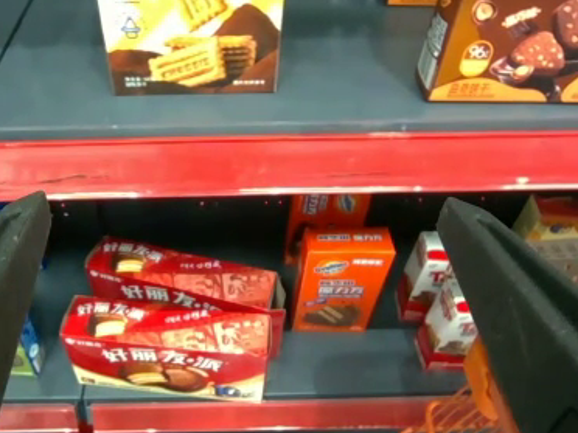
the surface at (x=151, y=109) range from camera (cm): 34.0
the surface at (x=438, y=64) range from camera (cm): 36.5
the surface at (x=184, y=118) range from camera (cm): 33.5
